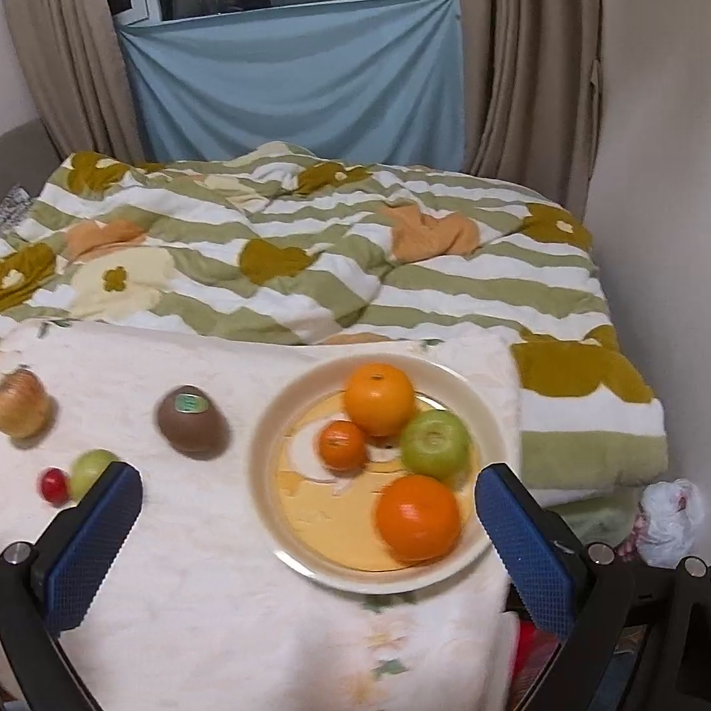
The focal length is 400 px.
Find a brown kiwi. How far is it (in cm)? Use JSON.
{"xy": [193, 422], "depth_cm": 30.7}
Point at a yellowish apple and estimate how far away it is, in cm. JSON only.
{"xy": [19, 410], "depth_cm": 31.7}
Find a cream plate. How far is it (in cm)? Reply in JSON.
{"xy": [278, 431], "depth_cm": 31.6}
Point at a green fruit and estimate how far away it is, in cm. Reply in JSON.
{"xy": [434, 441], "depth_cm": 25.4}
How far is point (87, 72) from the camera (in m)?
1.08
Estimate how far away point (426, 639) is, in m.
0.20
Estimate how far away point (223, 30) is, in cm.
109.3
